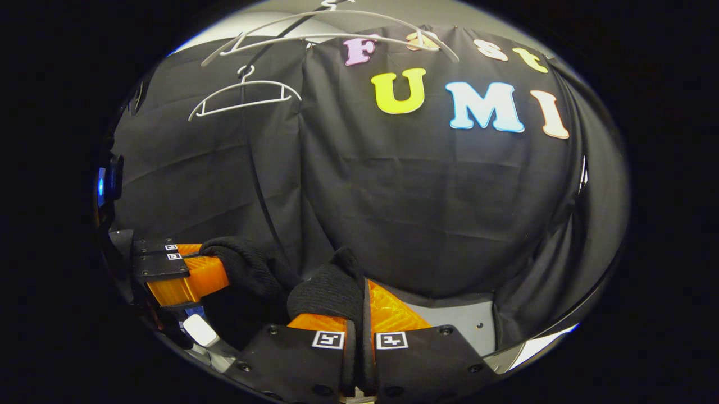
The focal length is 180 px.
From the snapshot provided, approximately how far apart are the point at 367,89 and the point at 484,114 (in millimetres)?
613

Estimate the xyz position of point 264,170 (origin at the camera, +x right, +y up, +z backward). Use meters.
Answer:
(-0.575, 0.241, -0.947)

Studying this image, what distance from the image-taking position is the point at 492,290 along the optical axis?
77.2 cm

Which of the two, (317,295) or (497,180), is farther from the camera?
(497,180)

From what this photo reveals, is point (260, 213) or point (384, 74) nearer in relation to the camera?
point (384, 74)

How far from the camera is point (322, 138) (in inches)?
38.67

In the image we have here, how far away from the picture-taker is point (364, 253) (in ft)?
3.410

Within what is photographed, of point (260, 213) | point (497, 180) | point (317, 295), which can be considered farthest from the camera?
point (260, 213)

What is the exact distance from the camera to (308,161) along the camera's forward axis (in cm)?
104.5

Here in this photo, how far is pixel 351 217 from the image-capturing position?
102.1 centimetres

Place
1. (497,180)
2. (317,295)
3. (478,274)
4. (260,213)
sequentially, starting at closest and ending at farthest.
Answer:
(317,295) → (497,180) → (478,274) → (260,213)

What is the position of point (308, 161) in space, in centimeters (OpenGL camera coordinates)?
(-32.4, 31.2, -104.7)

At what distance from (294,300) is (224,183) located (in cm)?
107.0

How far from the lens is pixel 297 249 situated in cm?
120.8

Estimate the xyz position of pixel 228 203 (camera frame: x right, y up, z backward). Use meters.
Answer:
(-0.780, 0.020, -0.860)

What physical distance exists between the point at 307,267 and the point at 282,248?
712 mm

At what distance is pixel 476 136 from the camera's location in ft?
1.990

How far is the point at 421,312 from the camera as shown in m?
0.798

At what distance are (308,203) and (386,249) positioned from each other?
1.908 ft

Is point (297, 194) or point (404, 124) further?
point (297, 194)

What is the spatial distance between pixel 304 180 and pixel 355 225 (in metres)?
0.455

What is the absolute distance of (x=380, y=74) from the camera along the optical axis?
2.321 feet

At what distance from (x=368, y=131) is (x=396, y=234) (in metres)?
0.631
